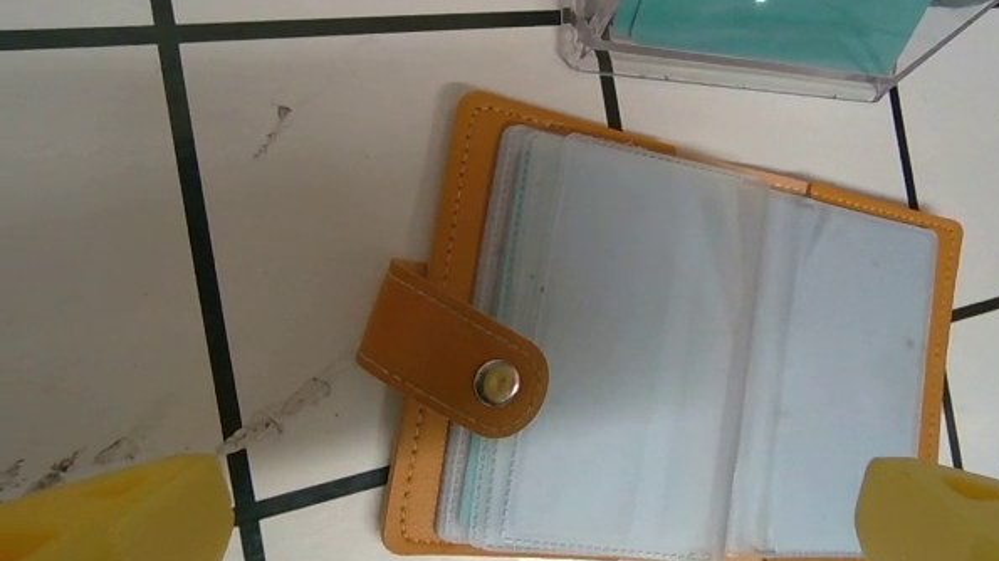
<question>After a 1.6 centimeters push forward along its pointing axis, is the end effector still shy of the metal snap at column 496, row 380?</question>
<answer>Yes</answer>
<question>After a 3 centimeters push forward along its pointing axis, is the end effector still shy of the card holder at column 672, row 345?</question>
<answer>Yes</answer>
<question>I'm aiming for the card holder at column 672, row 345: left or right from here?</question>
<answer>Easy: right.</answer>
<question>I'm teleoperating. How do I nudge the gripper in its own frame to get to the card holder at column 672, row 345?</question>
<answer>Shift 3.2 centimeters right, 2.0 centimeters down and 6.4 centimeters forward.</answer>
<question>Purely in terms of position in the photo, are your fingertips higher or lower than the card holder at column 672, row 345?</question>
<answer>In the photo, the fingertips appear lower than the card holder at column 672, row 345.</answer>
